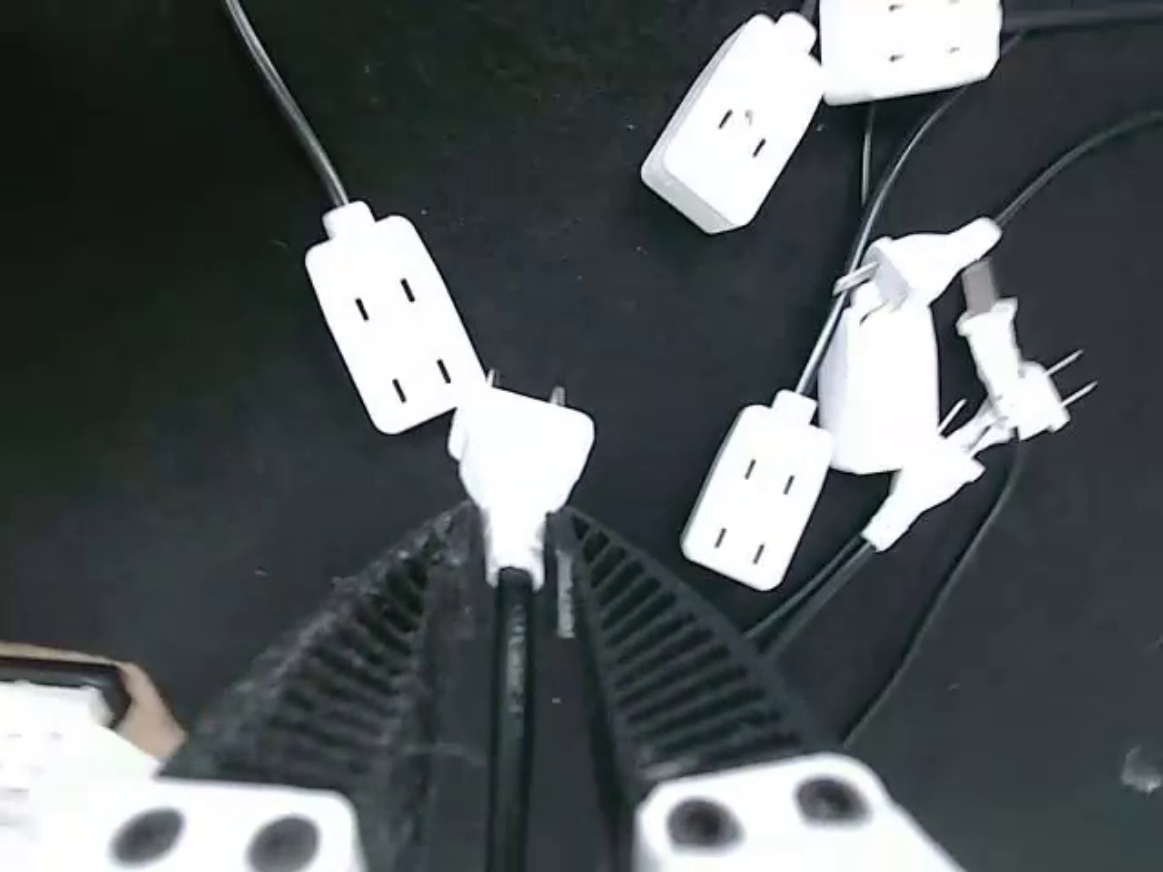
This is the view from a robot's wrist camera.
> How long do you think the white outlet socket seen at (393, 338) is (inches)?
Looks like 2.2 in.
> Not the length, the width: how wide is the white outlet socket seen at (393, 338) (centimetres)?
The white outlet socket seen at (393, 338): about 3.0 cm.
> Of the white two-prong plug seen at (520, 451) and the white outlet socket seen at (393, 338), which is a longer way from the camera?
That would be the white outlet socket.
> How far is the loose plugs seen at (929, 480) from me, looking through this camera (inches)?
10.2 in, roughly.
